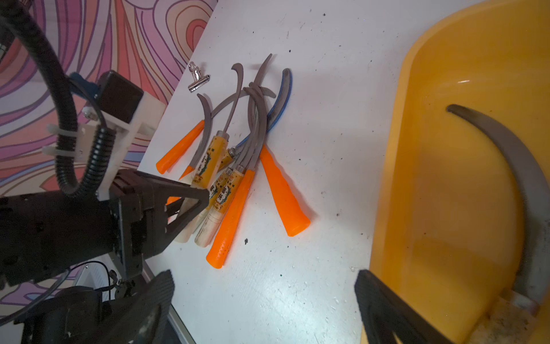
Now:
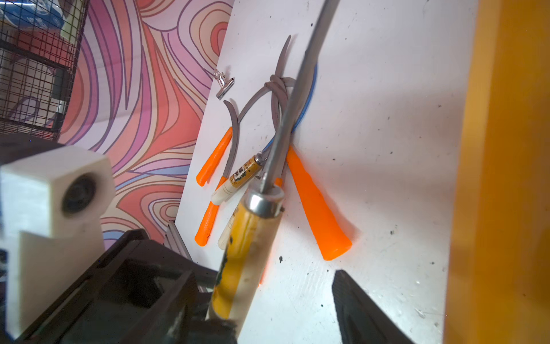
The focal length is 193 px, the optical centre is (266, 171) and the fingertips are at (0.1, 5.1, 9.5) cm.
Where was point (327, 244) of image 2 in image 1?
[291, 223]
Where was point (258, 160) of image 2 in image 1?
[232, 153]
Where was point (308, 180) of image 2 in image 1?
[278, 173]
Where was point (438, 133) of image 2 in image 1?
[371, 149]
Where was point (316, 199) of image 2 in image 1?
[284, 189]
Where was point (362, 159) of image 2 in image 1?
[321, 161]
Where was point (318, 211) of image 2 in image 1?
[285, 198]
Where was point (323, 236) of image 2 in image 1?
[288, 217]
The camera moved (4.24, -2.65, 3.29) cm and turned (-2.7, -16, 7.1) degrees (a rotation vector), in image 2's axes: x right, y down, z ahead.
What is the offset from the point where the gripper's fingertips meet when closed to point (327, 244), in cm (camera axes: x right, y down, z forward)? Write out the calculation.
Same point in image 1: (291, 223)
Lens distortion: small
Corrected for the turn = (291, 223) rotated by (2.7, 16, -7.1) degrees = (355, 210)
Disparity in y = 210 - 244 = -34 px
Pixels from centre = 210 - 171 = 39 px
Depth = (focal length * move down - pixels from centre * move ahead) / disparity = (193 * (-2.65) - 39 * 3.29) / (-34) = (-511.45 - 128.31) / (-34) = -639.76 / (-34) = 18.8 cm
Right of the camera: about 5.9 cm
Down from the camera: about 6.6 cm
Offset = (right, down, depth) - fingertips = (5.9, 6.6, 18.8) - (0.1, 5.1, 9.5) = (5.8, 1.5, 9.3) cm
Between the fingers? no
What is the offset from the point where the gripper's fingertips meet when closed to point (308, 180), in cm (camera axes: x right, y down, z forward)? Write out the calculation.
Same point in image 1: (278, 173)
Lens distortion: small
Corrected for the turn = (278, 173) rotated by (2.7, 16, -7.1) degrees = (334, 159)
Disparity in x = 334 - 308 = 26 px
Pixels from centre = 334 - 266 = 68 px
Depth = (focal length * move right - pixels from centre * move ahead) / disparity = (193 * 4.24 - 68 * 3.29) / 26 = (818.32 - 223.72) / 26 = 594.6 / 26 = 22.9 cm
Right of the camera: about 5.0 cm
Down from the camera: about 0.9 cm
Offset = (right, down, depth) - fingertips = (5.0, 0.9, 22.9) - (0.1, 5.1, 9.5) = (4.9, -4.2, 13.4) cm
Between the fingers? no
